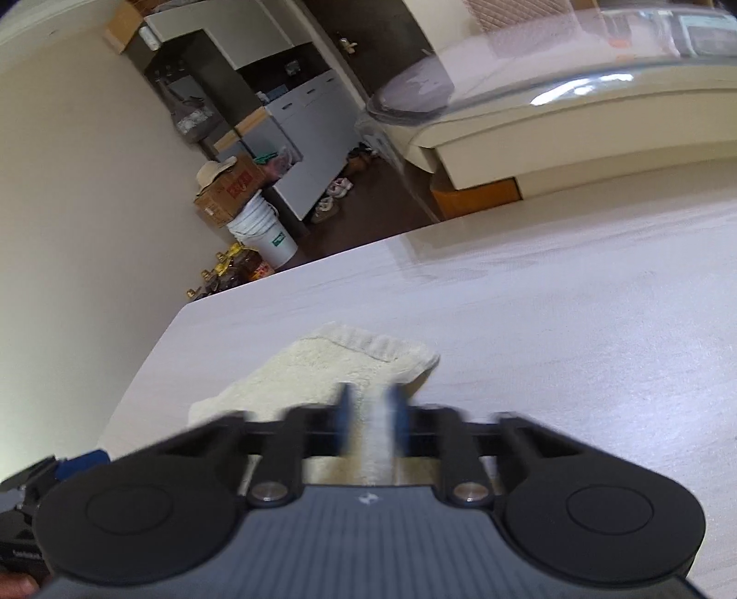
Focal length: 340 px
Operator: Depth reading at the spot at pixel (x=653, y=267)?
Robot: 14.4 centimeters
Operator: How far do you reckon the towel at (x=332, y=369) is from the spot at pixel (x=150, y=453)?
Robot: 13.5 centimeters
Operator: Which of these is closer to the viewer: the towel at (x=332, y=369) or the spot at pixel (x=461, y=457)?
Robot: the spot at pixel (x=461, y=457)
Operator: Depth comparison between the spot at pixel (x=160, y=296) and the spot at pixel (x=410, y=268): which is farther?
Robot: the spot at pixel (x=160, y=296)
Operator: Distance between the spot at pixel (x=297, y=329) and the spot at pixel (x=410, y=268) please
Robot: 11.0 centimeters
